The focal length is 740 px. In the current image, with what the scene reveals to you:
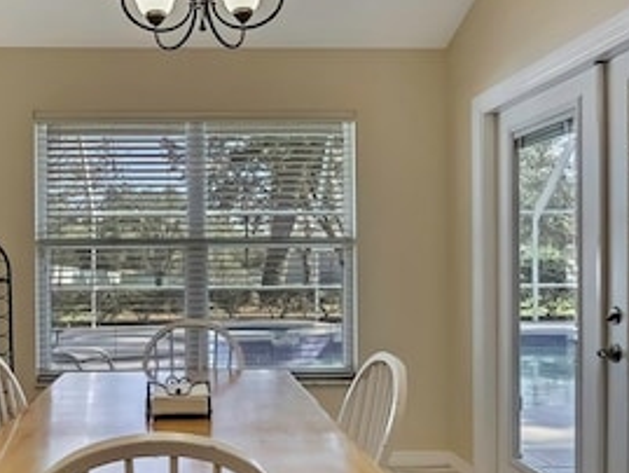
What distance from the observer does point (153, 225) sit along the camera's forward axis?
12.9 feet

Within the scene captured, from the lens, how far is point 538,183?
340 cm

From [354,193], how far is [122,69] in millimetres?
1409

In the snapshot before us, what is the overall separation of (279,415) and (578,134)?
5.57ft

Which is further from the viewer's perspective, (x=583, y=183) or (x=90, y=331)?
(x=90, y=331)

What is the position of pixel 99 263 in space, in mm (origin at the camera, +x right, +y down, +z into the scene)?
(-1170, 147, 3858)

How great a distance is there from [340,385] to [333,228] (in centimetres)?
85

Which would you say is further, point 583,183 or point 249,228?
point 249,228

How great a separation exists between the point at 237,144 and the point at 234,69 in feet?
1.30

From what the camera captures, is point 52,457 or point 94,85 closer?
point 52,457

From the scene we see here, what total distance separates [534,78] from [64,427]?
235cm

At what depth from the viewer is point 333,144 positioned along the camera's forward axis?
409cm

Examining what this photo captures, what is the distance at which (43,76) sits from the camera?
3828 mm

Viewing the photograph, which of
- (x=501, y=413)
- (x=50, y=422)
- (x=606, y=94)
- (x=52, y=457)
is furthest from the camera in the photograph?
(x=501, y=413)

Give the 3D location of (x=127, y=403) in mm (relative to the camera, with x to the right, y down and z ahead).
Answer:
(-577, 513, 2174)

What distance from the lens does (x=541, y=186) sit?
133 inches

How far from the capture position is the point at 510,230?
143 inches

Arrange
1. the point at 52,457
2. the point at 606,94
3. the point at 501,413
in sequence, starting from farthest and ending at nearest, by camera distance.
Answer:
1. the point at 501,413
2. the point at 606,94
3. the point at 52,457

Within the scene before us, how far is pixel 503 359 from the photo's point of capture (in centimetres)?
364

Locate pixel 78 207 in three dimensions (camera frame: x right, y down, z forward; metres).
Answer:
(-1.28, -0.16, 3.85)

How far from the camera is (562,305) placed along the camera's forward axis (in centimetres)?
316

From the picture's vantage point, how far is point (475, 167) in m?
3.79

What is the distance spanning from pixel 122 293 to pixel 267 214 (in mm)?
898
